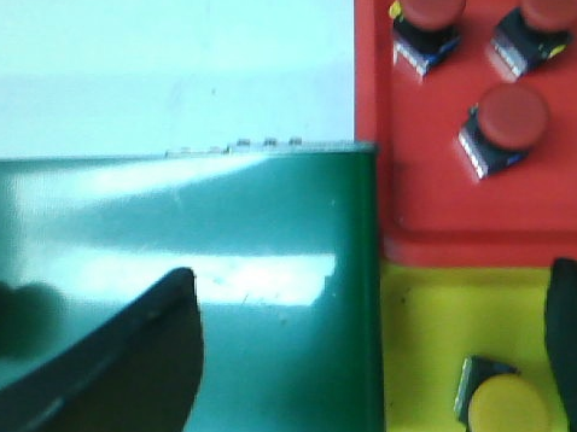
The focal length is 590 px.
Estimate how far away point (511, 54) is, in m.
0.375
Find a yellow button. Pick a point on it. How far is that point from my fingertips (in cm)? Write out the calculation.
Where the fingertips would meet: at (385, 309), depth ≈ 11.7 cm
Yellow button: at (510, 419), depth ≈ 27.5 cm
Forward = object depth - fingertip depth = 27.5 - 11.7 = 15.8 cm
Right of the fingertips ≈ 6.1 cm
Down from the fingertips ≈ 9.3 cm
Total distance = sqrt(forward^2 + right^2 + down^2) = sqrt(15.8^2 + 6.1^2 + 9.3^2) = 19.3 cm
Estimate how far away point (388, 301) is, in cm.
35.7
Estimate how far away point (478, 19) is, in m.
0.402
